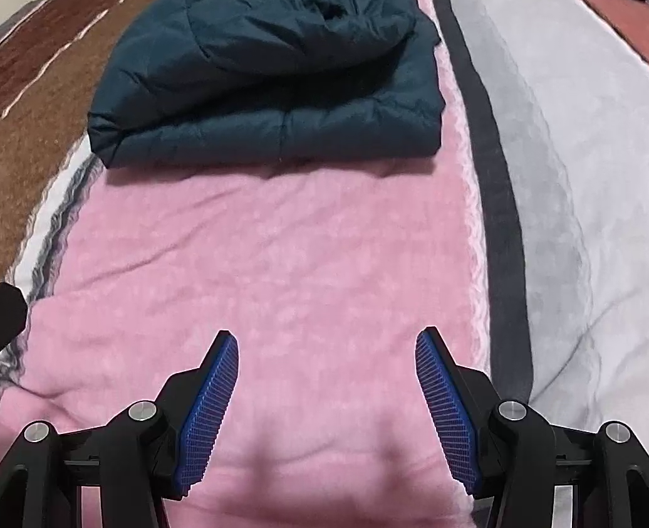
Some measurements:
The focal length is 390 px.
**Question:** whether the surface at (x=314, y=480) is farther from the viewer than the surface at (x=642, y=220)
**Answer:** no

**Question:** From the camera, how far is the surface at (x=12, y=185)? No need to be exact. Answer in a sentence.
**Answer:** It's 33 centimetres away.

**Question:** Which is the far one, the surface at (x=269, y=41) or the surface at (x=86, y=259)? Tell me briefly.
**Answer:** The surface at (x=86, y=259), I'd say.

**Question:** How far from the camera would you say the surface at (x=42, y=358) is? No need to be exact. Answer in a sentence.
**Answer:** The depth is 24 centimetres.

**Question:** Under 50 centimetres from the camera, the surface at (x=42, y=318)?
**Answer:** yes

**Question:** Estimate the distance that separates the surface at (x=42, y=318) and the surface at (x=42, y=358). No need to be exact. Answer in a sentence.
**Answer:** My estimate is 3 centimetres.

